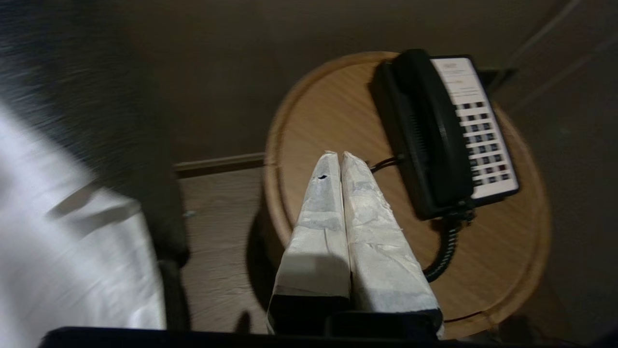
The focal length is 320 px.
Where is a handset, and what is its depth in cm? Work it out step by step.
Location: (417, 78)
Endpoints: (411, 49), (459, 201)
Size in pixels = sqrt((459 - 411)^2 + (201 - 49)^2) = 159 px
Real size ≈ 19.9 cm
Distance = focal length * real size / size in pixels = 320 * 19.9 / 159 = 40.1 cm
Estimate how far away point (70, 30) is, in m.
0.25
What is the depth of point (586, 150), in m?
0.93
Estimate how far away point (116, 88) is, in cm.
36.4
